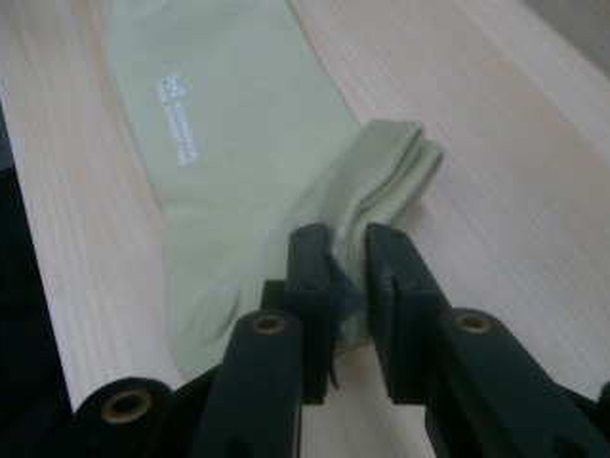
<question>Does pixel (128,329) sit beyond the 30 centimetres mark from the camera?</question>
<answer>No</answer>
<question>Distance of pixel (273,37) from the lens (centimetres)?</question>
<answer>That's 17.6 centimetres.</answer>
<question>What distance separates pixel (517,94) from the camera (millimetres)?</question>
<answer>About 152 millimetres from the camera.</answer>
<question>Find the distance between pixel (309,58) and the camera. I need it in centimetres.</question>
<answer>16.9 centimetres, roughly.</answer>
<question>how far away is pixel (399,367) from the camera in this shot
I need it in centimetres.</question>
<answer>Its depth is about 7.2 centimetres.</answer>
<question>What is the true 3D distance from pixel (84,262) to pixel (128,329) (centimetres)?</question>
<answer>Around 3.1 centimetres.</answer>
